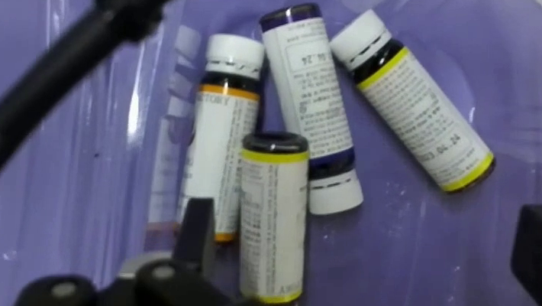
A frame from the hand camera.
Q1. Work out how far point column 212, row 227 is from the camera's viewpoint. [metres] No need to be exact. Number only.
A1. 0.14

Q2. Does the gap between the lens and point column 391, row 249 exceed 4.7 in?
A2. yes

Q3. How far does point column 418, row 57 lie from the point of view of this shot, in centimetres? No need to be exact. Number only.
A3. 23

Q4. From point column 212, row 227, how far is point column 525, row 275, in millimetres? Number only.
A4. 87

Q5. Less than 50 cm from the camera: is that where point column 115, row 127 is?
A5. yes

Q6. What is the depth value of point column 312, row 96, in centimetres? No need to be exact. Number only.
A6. 21

